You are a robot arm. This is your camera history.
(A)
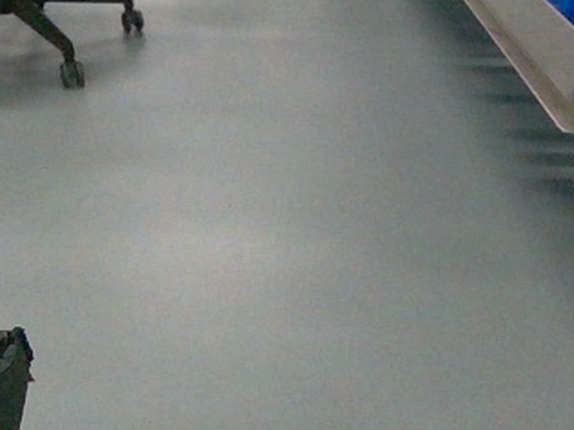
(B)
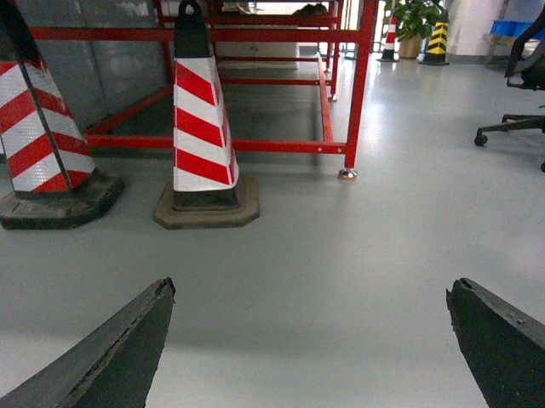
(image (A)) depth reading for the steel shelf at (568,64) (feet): 2.7
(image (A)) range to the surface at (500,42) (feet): 3.5
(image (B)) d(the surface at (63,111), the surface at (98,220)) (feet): 1.2
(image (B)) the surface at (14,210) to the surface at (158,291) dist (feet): 4.3
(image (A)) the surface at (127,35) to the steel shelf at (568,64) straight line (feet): 4.3
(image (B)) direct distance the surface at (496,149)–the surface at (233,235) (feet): 5.0
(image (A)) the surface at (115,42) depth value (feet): 6.0
